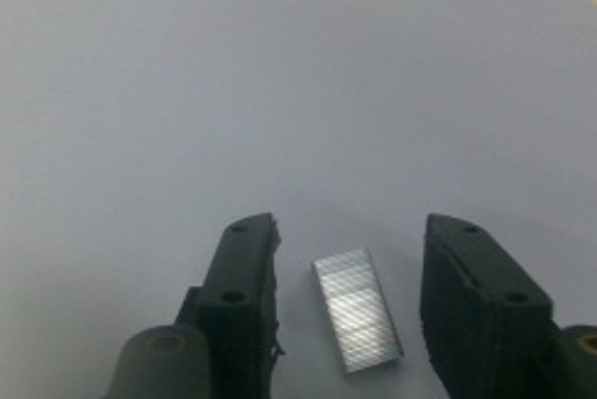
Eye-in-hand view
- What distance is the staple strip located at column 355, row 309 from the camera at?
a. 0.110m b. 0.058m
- a.
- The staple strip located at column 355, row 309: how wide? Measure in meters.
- 0.012m
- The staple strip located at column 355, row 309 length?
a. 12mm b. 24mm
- b.
